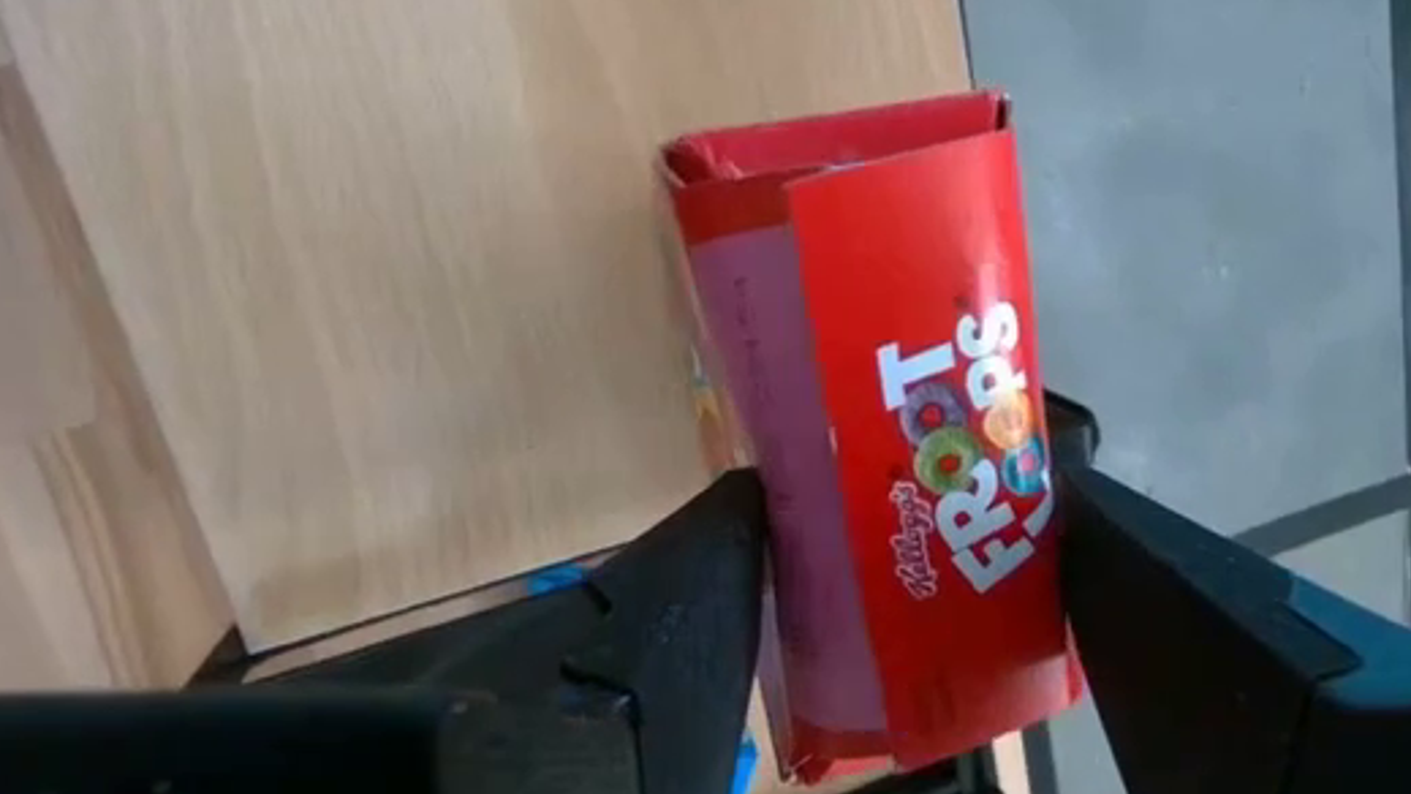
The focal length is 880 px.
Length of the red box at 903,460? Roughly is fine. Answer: 7 cm
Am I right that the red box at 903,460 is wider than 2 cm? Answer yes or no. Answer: yes
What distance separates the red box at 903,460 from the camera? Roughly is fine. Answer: 9 cm
